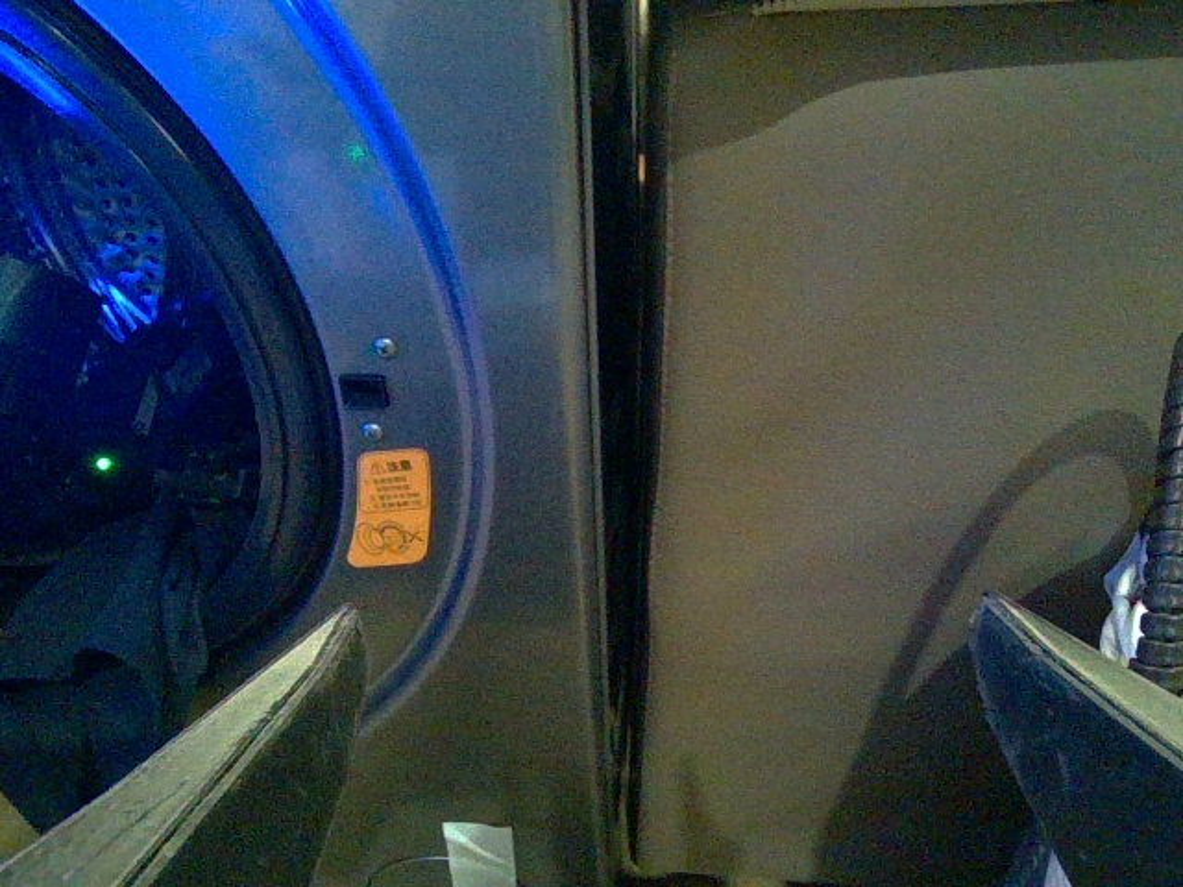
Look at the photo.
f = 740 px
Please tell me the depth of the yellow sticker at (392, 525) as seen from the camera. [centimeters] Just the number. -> 32.3
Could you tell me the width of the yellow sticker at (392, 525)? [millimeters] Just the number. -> 32
